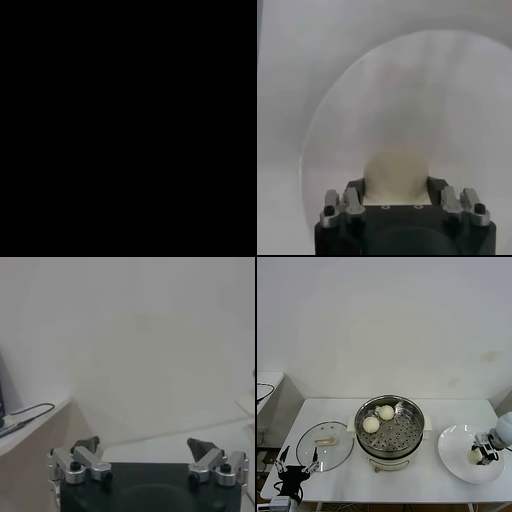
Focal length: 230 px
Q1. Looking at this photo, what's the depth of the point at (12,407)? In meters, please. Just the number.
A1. 0.817

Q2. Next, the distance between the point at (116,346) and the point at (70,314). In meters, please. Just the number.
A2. 0.176

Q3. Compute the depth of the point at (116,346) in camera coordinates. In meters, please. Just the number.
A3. 0.716

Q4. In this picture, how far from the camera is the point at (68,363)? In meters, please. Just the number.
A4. 0.755

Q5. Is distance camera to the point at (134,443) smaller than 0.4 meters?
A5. No.

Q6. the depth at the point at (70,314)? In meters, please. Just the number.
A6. 0.720

